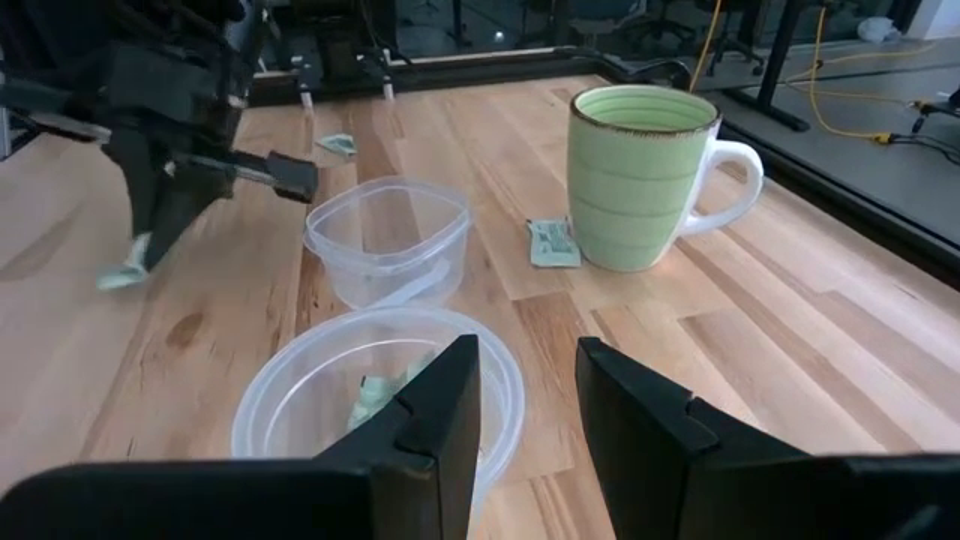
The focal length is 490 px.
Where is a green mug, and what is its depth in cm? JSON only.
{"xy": [645, 149], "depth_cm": 26.2}
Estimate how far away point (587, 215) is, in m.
0.310
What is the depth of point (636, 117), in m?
0.326
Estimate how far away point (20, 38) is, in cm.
57.3
